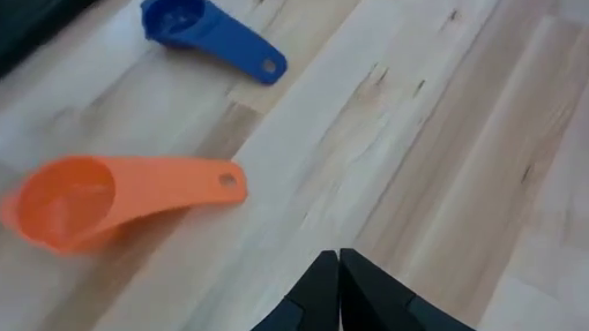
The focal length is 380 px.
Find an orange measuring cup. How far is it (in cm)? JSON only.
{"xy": [88, 192], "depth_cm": 23.4}
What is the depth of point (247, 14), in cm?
31.4
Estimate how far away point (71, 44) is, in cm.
32.4
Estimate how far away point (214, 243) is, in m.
0.22
